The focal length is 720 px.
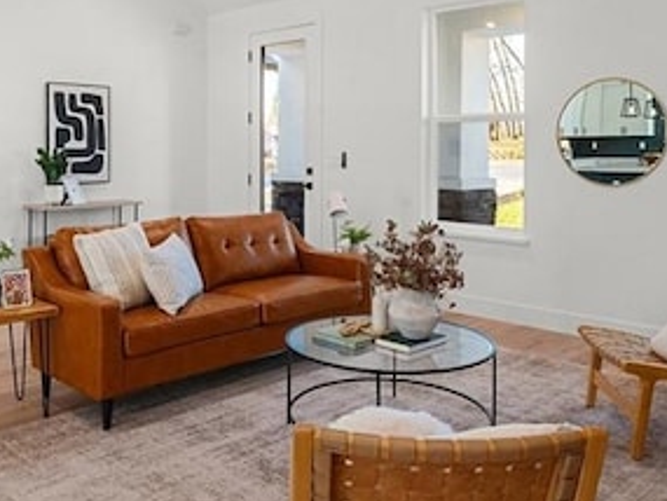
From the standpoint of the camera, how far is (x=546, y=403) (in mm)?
3790

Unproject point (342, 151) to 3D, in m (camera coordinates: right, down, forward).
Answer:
(0.07, -0.90, 6.33)

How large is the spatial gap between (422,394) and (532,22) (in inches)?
111

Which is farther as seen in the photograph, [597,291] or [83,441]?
[597,291]

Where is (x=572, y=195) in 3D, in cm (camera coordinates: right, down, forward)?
(161, -40, 504)

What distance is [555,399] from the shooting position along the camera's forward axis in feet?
12.6

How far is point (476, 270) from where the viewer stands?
18.5ft

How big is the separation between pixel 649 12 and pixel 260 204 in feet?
13.1

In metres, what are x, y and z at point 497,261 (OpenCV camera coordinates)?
(1.20, 0.05, 5.51)

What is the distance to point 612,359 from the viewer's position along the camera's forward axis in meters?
3.38

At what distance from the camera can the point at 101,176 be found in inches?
266

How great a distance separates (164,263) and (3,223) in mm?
3251

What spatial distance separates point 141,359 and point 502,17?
3.74 meters

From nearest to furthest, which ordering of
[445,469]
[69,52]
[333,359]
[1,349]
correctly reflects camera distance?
1. [445,469]
2. [333,359]
3. [1,349]
4. [69,52]

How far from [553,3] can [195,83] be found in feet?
12.9

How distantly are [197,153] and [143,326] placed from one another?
4.56 meters

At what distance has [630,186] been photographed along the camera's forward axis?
15.6ft

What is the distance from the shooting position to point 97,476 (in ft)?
9.35

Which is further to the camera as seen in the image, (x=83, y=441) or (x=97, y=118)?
(x=97, y=118)

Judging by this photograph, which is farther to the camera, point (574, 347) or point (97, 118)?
point (97, 118)

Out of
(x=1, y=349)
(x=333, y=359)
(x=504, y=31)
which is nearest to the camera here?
(x=333, y=359)

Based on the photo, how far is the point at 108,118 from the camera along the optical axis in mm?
6741

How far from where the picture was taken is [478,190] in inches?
224
